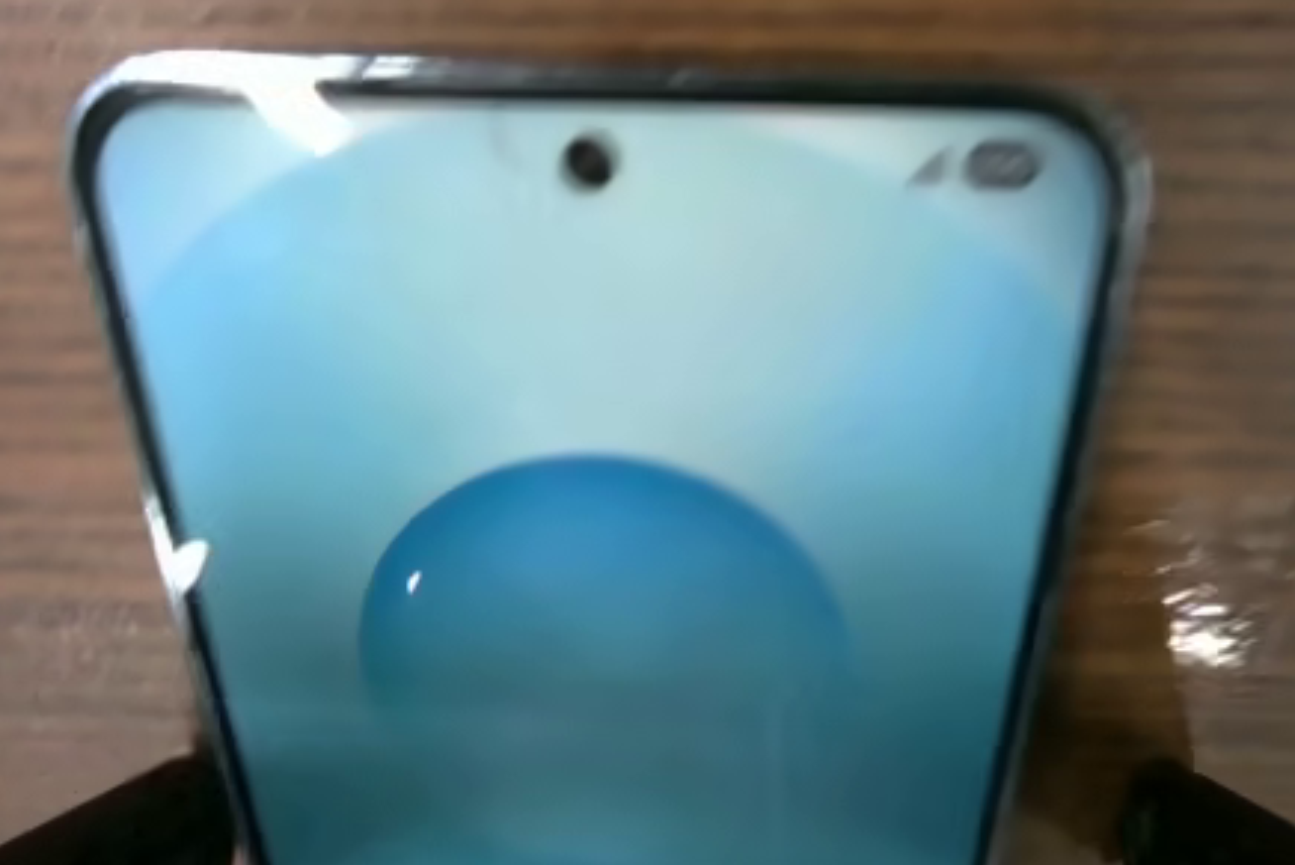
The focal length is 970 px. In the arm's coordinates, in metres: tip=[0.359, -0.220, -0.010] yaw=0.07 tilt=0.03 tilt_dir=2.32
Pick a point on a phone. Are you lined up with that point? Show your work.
Phone: at (613, 352)
Spot straight below the gripper: (686, 816)
Error right in the picture: about -0.004 m
Error up in the picture: about 0.050 m
Picture right, in the arm's axes = (cos(yaw), sin(yaw)) = (cos(0.07), sin(0.07)) = (0.998, 0.070)
Picture up, in the arm's axes = (-sin(yaw), cos(yaw)) = (-0.070, 0.998)
Move = error right * picture right + error up * picture up = -0.004 * (0.998, 0.070) + 0.050 * (-0.070, 0.998) = (-0.007, 0.050) m
Goal = tip + move = (0.359, -0.220) + (-0.007, 0.050) = (0.352, -0.170) m
Length of the move = sqrt((-0.007)^2 + 0.050^2) = 0.050 m
Lined up (within 0.02 m)? 0.050 >= 0.02, so no
